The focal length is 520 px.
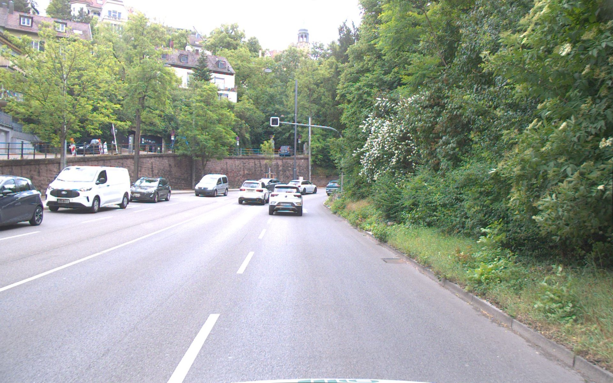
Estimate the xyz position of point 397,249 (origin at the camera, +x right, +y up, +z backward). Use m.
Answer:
(2.11, -1.42, -12.71)

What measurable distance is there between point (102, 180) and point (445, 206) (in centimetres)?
1722

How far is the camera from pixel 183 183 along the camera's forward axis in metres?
54.2

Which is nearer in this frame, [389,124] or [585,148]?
[585,148]

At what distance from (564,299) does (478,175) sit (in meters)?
4.70

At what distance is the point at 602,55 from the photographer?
17.8 ft

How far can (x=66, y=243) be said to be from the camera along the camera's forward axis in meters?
12.9

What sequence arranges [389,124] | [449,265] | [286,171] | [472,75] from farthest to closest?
[286,171], [389,124], [472,75], [449,265]

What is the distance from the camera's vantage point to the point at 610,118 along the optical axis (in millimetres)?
5244

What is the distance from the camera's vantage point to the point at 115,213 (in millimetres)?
22979

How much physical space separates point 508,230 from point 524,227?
0.98 meters

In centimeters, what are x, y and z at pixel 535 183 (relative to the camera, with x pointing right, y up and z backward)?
(288, 6, -664)

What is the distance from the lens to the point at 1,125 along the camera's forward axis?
42.4 metres

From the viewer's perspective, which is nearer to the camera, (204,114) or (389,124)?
(389,124)

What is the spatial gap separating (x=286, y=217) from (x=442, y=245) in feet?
48.5

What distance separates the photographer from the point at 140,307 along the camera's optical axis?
669 centimetres

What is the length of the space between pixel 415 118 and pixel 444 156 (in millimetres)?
2113

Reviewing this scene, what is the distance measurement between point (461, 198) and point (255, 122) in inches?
2701

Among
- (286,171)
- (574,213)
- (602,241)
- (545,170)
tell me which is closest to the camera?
(574,213)

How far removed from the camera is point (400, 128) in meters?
19.3

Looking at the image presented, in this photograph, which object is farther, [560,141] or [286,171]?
[286,171]

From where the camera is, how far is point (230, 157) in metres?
62.1

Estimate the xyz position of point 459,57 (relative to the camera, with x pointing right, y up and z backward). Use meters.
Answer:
(3.24, 2.71, -11.24)
